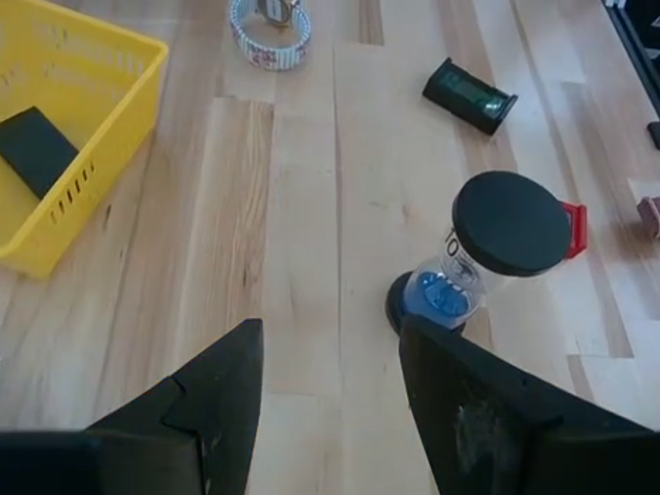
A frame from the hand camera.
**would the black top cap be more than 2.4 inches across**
no

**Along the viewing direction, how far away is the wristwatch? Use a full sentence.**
The estimated depth of the wristwatch from the camera is 13.1 inches.

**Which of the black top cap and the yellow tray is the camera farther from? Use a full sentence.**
Of the black top cap and the yellow tray, the more distant from the viewpoint is the yellow tray.

